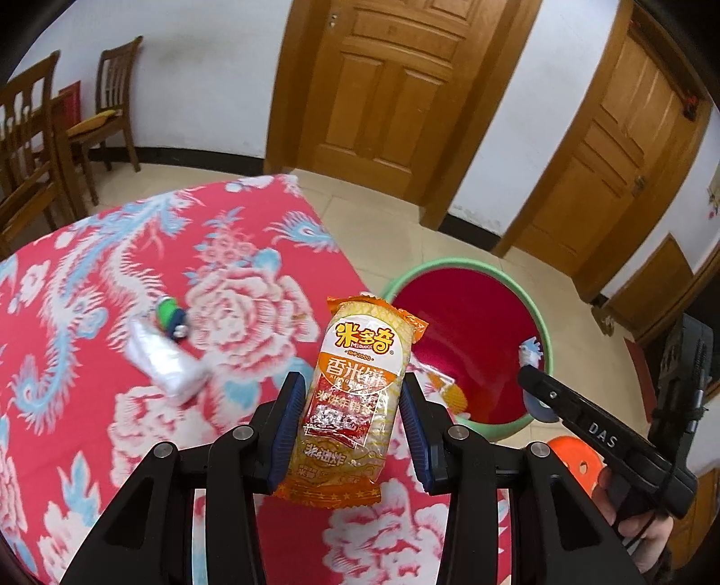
camera depth of the surface at column 168, row 291:
0.22 meters
the surface at column 508, row 301 distance from the surface at column 306, row 150:
1.45 meters
camera depth of the surface at column 195, row 395:
0.17 meters
the surface at column 508, row 301 vs the surface at column 471, row 527 farther:
the surface at column 508, row 301
camera distance difference the surface at column 545, row 257 vs the surface at column 201, row 223:
1.27 meters
3D distance between the surface at column 545, row 257 and the surface at column 195, row 395:
2.03 meters
distance camera to the surface at column 306, row 150:
1.39 meters
